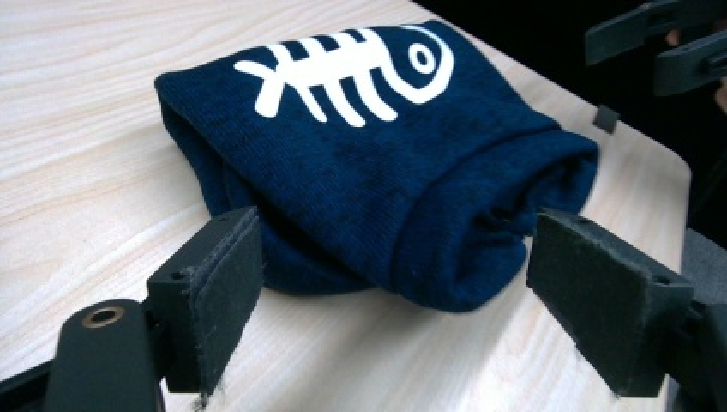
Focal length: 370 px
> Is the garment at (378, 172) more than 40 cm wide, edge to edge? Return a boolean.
false
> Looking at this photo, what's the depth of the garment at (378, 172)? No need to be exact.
6 in
